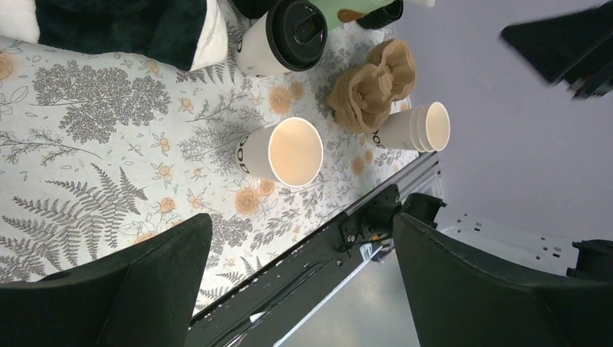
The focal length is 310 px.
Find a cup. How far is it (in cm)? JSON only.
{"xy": [280, 151], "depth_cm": 47.8}
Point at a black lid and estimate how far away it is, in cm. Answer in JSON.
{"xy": [296, 28], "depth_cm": 37.0}
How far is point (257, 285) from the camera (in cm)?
48.5
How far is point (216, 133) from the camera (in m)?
0.439
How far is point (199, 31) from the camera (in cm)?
34.9
